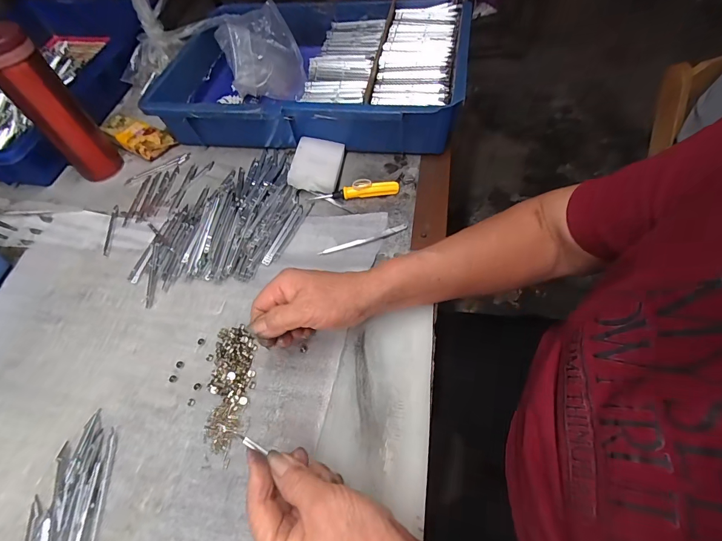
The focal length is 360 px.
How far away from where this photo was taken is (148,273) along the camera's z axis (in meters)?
0.41

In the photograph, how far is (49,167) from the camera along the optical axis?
0.49 metres

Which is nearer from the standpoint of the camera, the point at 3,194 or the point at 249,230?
the point at 249,230

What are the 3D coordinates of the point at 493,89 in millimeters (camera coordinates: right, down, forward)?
(500, -680, 1350)

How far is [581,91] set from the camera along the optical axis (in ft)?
4.73

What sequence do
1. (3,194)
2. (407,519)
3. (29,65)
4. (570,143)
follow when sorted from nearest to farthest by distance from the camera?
(407,519) < (29,65) < (3,194) < (570,143)

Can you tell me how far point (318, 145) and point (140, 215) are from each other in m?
0.25

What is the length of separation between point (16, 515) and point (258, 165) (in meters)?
0.43

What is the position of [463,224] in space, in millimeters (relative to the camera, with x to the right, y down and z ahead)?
(328, -148, 1146)

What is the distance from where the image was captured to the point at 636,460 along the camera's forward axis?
21.5 cm

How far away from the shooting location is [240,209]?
44.0 cm

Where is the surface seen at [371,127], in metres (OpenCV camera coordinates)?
(0.013, -0.175, 0.439)

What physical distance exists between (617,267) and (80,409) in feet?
1.58

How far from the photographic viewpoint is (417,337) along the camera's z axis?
34.4 cm

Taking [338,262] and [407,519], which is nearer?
[407,519]

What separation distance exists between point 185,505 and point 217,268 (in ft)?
0.72

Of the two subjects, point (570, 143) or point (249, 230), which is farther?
point (570, 143)

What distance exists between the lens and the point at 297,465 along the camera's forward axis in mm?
246

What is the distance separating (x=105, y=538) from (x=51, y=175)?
1.538 ft

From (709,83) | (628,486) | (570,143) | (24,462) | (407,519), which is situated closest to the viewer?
(628,486)

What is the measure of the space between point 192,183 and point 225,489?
1.242 ft

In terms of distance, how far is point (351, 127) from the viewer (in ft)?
1.46

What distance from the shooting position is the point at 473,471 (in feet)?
1.62
